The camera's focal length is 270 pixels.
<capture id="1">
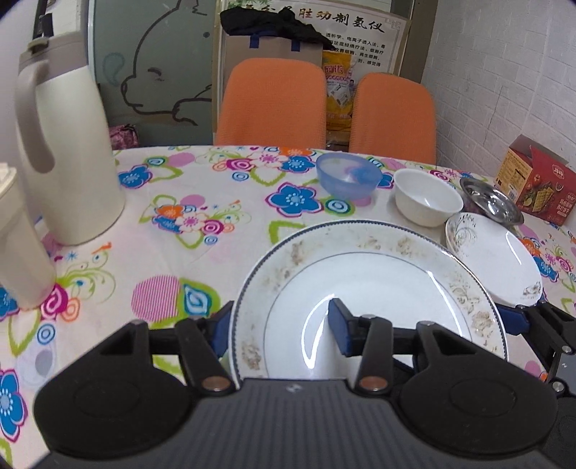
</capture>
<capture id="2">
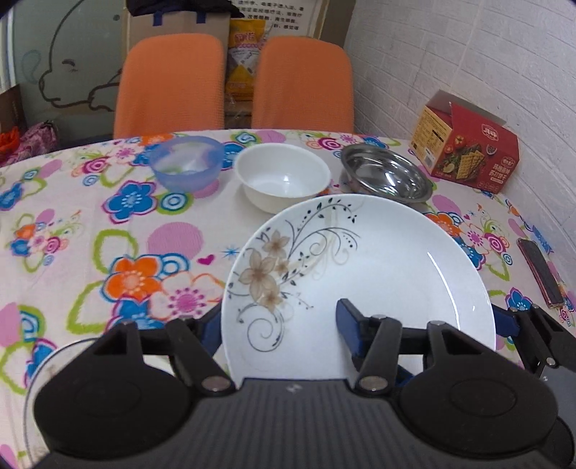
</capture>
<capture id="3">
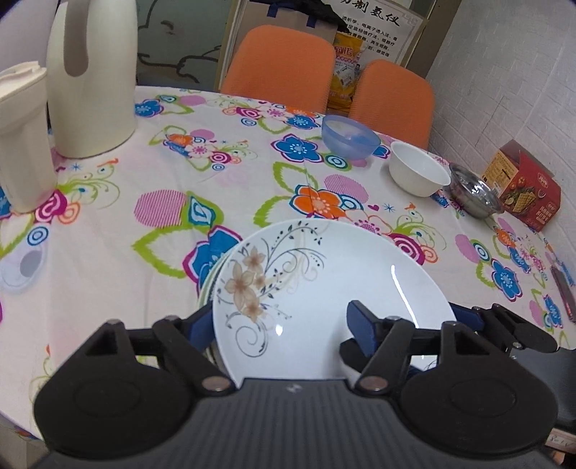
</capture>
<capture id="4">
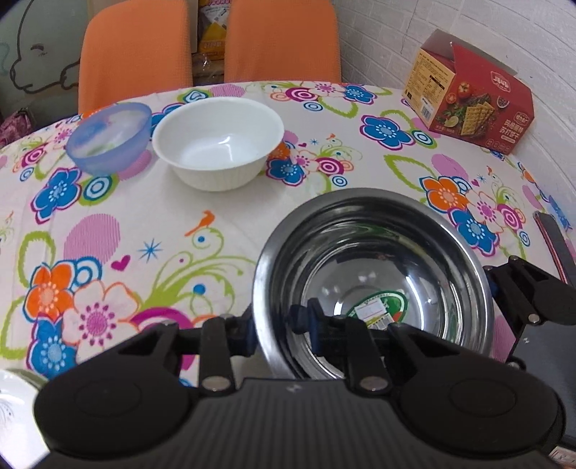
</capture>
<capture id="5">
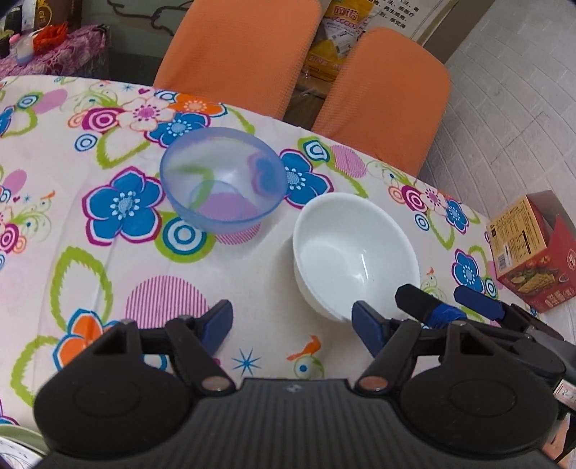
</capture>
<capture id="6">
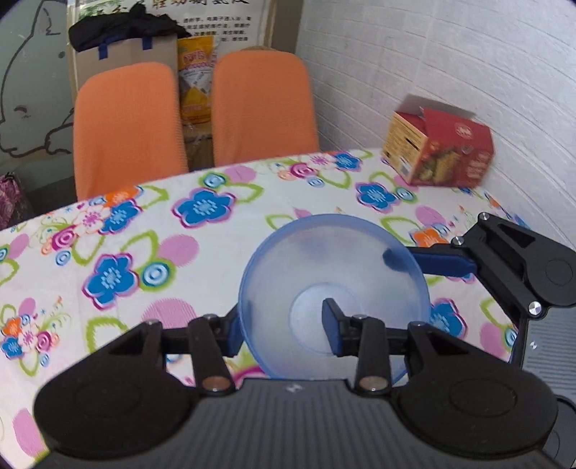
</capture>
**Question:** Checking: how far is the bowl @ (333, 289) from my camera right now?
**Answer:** 6.0 inches

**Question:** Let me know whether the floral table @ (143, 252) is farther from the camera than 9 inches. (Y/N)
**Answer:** Y

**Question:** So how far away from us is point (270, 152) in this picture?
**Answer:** 35.0 inches

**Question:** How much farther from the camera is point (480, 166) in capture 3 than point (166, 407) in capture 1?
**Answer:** 31.1 inches

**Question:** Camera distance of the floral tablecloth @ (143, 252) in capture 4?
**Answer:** 7.4 inches

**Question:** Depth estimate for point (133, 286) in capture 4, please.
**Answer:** 6.7 inches

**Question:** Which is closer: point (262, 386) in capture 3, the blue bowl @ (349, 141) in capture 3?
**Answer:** Point (262, 386) in capture 3

